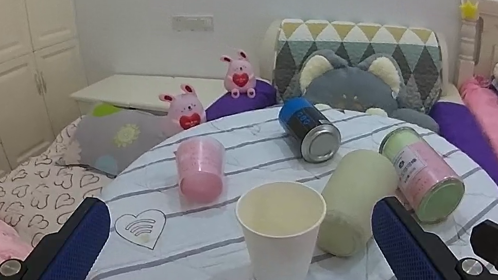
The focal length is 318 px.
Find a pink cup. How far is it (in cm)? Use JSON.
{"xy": [199, 174], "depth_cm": 36.5}
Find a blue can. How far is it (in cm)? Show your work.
Position in the image: (309, 130)
Opposite edges: (294, 138), (326, 118)
Size in the image = √((326 − 294)² + (138 − 118)²) = 38 px
True size ≈ 5.6 cm
Distance from the camera = focal length × true size / size in the image = 318 × 5.6 / 38 = 46.9 cm
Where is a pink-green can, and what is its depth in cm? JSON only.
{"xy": [426, 176], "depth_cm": 30.0}
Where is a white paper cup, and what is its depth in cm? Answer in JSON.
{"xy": [280, 239], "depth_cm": 21.4}
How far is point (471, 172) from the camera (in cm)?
37.4
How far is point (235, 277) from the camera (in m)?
0.271
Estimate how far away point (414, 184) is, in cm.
31.1
